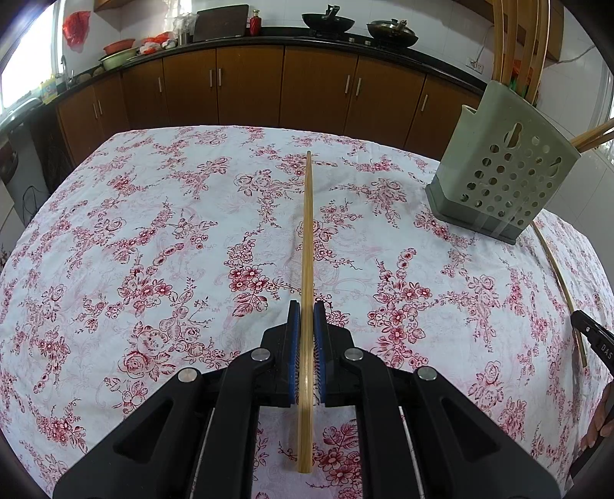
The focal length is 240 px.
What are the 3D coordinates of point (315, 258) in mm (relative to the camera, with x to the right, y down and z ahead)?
(6, 6, 157)

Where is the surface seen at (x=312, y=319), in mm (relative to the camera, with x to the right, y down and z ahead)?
(3, 37, 121)

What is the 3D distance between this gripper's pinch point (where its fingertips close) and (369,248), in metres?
0.069

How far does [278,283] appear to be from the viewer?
141mm

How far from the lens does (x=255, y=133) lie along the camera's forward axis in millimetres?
270

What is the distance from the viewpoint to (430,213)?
20.6 centimetres

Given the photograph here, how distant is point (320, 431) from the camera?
3.54 inches

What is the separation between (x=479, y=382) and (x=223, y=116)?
4.997 feet

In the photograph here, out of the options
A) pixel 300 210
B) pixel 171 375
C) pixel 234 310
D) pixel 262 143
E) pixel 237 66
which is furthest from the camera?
pixel 237 66

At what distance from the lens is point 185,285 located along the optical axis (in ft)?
0.432

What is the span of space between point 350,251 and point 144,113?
1.751 metres

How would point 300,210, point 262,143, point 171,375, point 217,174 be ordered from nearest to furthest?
point 171,375 < point 300,210 < point 217,174 < point 262,143

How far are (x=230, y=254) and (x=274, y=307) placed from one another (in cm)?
4.8

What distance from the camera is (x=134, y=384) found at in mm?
87

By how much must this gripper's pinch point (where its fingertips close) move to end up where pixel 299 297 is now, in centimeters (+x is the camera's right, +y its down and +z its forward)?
(-0.4, -0.7, 0.6)

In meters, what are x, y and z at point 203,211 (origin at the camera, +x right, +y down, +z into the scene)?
(-0.081, -0.030, 0.173)

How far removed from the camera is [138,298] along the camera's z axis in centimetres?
12.0

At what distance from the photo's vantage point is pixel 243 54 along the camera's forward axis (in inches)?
35.32

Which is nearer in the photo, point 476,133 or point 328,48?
point 476,133

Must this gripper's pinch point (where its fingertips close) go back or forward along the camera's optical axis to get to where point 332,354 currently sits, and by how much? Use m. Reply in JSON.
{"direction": "back", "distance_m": 0.049}

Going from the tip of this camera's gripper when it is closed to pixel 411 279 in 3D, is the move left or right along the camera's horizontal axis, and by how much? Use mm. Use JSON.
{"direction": "right", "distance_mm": 74}

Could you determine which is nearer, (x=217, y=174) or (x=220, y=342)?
(x=220, y=342)

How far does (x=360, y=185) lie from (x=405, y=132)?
125.5 cm

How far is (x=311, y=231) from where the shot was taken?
0.533 feet

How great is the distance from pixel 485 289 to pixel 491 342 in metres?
0.048

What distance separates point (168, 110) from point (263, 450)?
1683 millimetres

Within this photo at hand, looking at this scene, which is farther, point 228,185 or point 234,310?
point 228,185
